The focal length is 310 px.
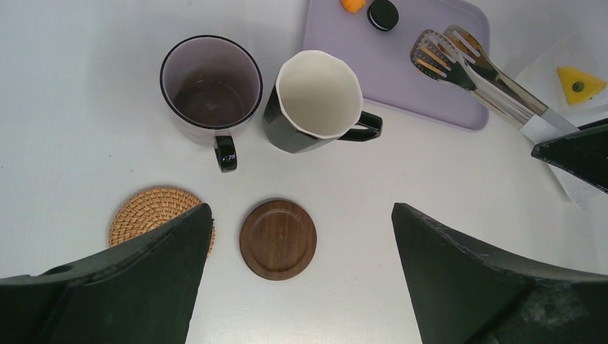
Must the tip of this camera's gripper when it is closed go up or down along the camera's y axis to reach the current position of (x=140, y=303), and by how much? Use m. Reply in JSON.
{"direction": "down", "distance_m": 0.018}

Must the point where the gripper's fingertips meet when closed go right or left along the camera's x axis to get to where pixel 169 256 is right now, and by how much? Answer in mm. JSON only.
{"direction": "left", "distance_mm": 44}

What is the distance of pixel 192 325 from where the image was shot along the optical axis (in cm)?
31.6

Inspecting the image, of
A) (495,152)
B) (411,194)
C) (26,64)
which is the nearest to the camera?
(26,64)

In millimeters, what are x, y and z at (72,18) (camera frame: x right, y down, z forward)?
(-248, -165, 324)

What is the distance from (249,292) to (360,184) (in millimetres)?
187

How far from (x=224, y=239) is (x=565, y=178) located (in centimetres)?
55.8

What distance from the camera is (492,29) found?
522mm

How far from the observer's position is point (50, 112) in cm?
30.5

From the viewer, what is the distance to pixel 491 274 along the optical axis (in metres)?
0.071

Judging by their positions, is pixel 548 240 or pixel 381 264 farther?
pixel 548 240

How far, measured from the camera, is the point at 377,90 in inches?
16.84

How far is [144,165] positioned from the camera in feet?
1.064

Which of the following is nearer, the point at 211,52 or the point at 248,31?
the point at 211,52

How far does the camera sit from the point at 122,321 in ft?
0.250

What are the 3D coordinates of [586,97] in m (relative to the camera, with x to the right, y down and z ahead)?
(0.488, -0.131, 0.530)

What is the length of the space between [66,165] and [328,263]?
11.69 inches

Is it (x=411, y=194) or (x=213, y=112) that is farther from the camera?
(x=411, y=194)

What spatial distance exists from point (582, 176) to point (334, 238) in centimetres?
24.6

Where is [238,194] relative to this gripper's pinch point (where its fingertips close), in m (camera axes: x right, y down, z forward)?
(-0.075, 0.006, 0.201)

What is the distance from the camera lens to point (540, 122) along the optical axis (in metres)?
0.273

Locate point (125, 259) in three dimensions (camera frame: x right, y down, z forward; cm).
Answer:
(-4.8, 2.3, 8.2)

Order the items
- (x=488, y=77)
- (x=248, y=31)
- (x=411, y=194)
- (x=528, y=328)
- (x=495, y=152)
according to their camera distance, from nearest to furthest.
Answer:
(x=528, y=328) < (x=488, y=77) < (x=248, y=31) < (x=411, y=194) < (x=495, y=152)

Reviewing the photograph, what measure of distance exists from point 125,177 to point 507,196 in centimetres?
52.7

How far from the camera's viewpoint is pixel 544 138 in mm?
280

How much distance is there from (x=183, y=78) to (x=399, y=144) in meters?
0.285

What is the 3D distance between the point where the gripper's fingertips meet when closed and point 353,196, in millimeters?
253
